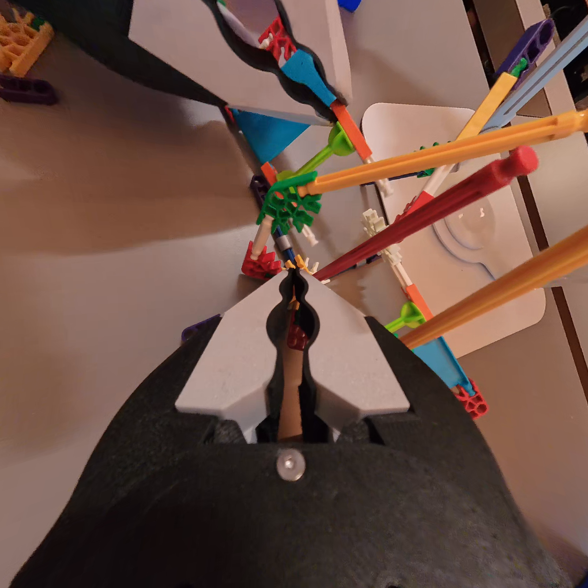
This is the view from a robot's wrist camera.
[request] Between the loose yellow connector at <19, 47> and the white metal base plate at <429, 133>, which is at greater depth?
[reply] the white metal base plate
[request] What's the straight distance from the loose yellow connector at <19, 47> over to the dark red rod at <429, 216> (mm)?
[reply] 223 millimetres
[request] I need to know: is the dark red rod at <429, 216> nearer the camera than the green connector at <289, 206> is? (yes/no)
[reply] yes
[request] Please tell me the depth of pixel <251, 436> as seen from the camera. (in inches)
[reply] 5 inches
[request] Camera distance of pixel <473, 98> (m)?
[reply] 0.27 metres
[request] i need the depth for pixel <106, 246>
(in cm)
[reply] 14 centimetres
